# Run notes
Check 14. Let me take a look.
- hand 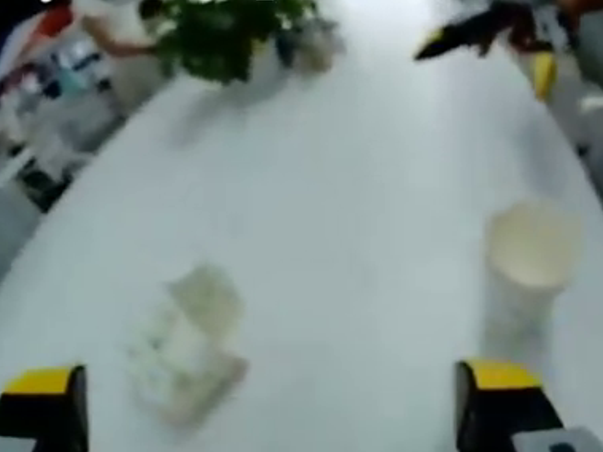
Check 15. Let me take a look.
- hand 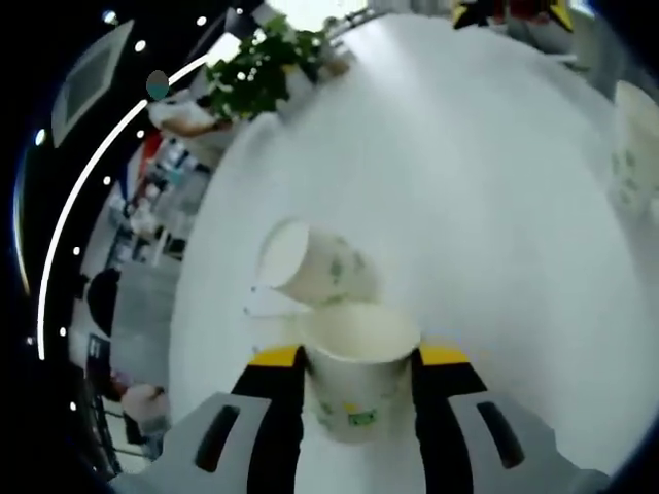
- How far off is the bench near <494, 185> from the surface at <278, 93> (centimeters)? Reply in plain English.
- I'd say 55.8cm.
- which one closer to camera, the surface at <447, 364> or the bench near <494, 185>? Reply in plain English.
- It looks like the surface at <447, 364> is nearer.
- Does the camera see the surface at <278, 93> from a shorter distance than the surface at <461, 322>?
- No
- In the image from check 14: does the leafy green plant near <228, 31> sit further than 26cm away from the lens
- Yes
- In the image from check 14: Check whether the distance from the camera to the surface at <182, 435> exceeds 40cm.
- No
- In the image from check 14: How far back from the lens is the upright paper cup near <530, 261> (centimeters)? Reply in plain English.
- About 19.1cm from the camera.
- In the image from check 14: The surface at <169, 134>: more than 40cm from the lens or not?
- Yes
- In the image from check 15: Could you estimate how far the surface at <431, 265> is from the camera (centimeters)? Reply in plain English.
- It's 16.9cm away.
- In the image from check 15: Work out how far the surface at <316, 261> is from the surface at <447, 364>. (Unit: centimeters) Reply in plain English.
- ~9.4cm
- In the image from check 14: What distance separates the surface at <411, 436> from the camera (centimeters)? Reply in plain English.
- About 21.1cm.
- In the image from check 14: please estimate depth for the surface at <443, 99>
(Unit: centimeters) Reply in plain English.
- 49.3cm from the camera.
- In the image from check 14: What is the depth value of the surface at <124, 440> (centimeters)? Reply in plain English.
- 27.0cm.
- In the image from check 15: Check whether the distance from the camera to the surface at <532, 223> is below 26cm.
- Yes
